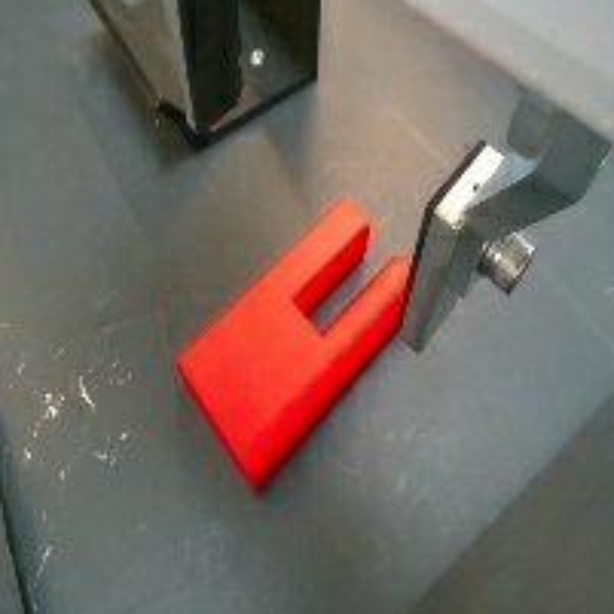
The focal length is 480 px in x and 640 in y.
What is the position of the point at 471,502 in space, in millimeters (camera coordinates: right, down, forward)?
(65, 58, 193)

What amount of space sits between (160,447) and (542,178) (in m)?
0.164

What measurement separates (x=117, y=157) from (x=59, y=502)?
150 millimetres

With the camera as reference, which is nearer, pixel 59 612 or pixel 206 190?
pixel 59 612

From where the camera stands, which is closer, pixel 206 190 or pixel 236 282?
pixel 236 282

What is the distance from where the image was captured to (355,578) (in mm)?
181

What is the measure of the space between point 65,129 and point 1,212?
5.5cm

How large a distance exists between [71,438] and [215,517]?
0.069m

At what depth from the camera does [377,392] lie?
0.212 meters

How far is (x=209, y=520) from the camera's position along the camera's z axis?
188 millimetres

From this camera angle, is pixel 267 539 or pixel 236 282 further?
pixel 236 282

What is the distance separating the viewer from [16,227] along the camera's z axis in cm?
24.8

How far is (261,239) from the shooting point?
247 mm

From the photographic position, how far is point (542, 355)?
22.1 cm

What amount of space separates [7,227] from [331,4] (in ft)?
0.786

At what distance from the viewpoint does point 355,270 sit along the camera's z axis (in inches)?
9.44

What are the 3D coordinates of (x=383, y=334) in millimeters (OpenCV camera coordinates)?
(33, 9, 210)

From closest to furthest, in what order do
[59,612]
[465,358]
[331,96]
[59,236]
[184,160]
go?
[59,612], [465,358], [59,236], [184,160], [331,96]

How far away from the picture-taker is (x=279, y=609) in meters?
0.176

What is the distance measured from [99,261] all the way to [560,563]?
0.722ft

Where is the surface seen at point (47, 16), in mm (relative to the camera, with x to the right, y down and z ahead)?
(-188, -158, 330)

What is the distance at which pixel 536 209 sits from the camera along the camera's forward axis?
0.096 metres

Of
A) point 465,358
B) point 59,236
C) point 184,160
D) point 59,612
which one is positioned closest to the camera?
point 59,612
